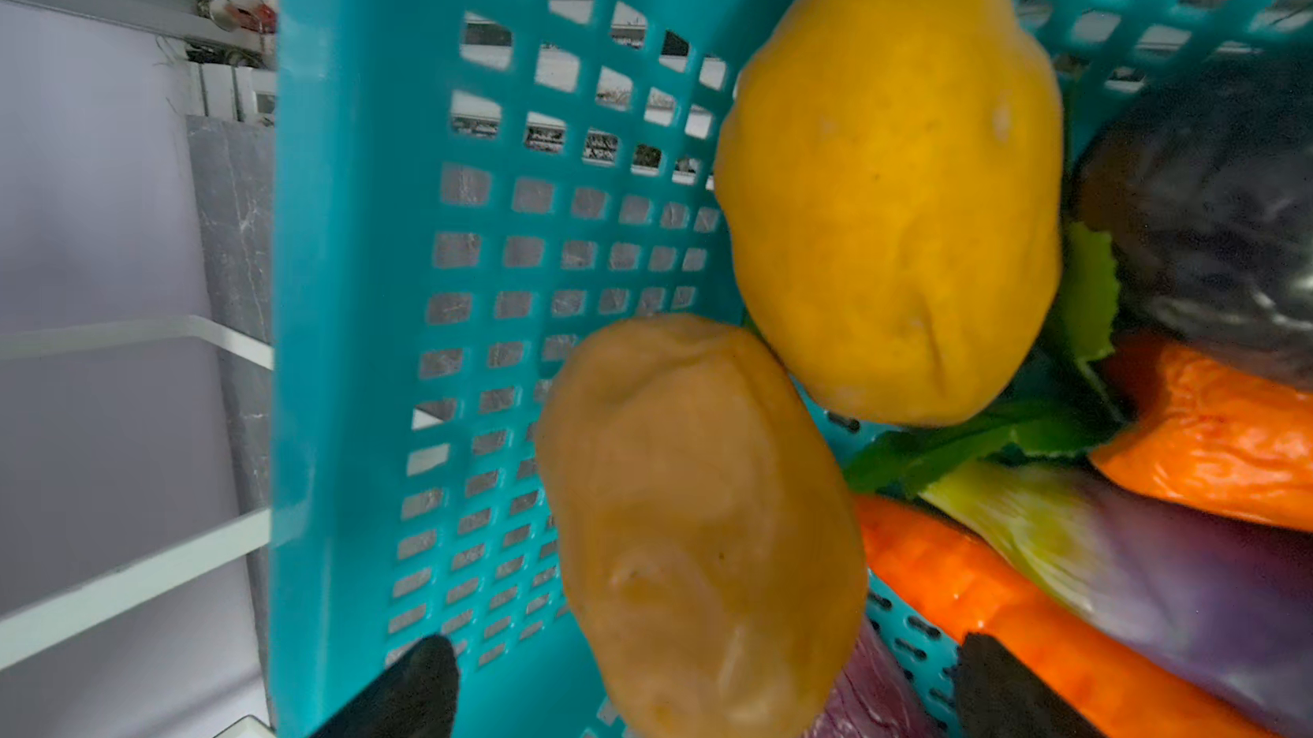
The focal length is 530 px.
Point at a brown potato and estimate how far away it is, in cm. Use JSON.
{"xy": [702, 538], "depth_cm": 8.7}
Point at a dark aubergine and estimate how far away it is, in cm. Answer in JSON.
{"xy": [1283, 234], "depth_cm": 7.0}
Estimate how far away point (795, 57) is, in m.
0.083
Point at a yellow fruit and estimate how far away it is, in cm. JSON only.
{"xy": [891, 177], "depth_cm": 7.9}
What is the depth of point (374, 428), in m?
0.096
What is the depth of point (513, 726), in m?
0.163
